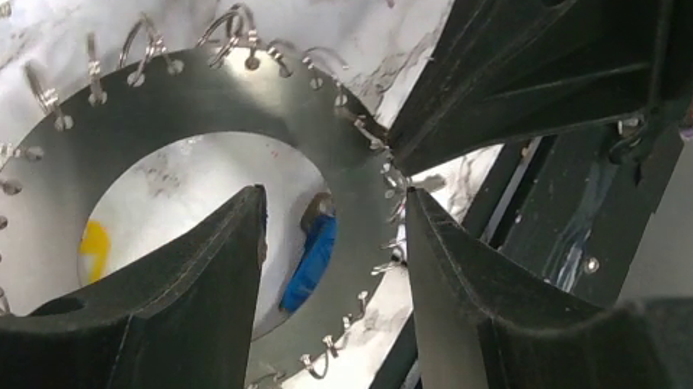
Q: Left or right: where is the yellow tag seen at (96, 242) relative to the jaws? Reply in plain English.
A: The yellow tag seen at (96, 242) is positioned to the gripper's left.
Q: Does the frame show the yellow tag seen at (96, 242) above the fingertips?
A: No.
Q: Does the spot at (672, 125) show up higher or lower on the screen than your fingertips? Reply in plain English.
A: The spot at (672, 125) is higher in the 2D image.
